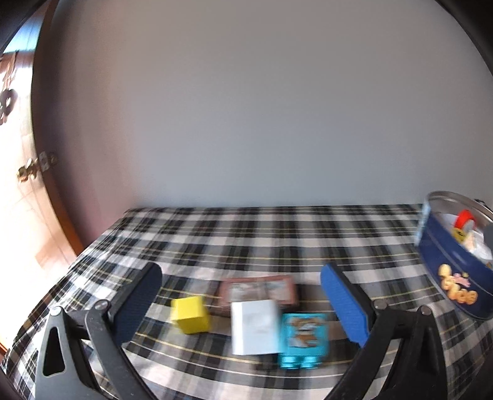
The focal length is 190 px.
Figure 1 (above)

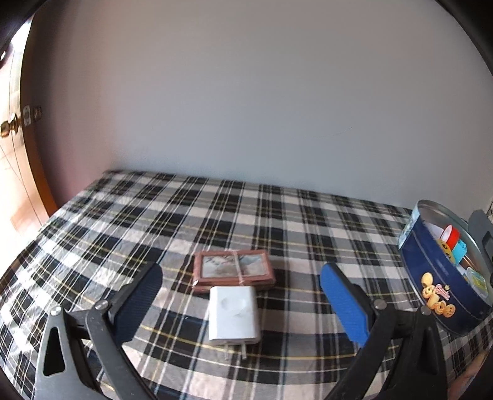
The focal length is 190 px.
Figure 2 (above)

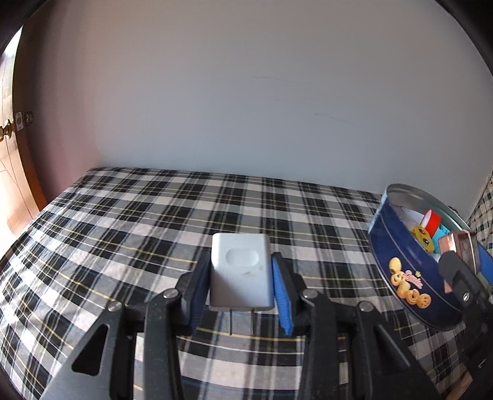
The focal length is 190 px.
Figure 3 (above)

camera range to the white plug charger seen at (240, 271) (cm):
10.2
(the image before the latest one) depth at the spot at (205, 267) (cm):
16.6
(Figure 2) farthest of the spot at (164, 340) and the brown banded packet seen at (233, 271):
brown banded packet seen at (233, 271)
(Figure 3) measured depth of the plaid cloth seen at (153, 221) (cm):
23.5
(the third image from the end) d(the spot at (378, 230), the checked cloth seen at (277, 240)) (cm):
17.9
